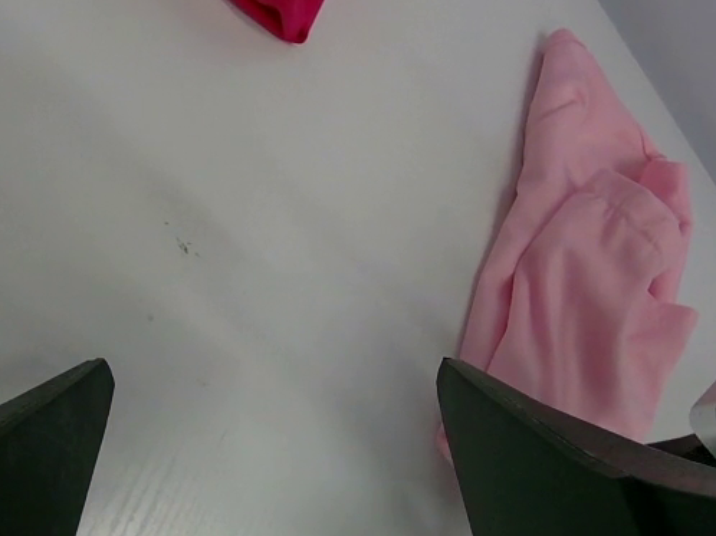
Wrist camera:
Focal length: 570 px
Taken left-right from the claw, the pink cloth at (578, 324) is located 0.177 metres to the right.
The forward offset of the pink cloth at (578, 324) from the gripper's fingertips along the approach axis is 0.118 metres.
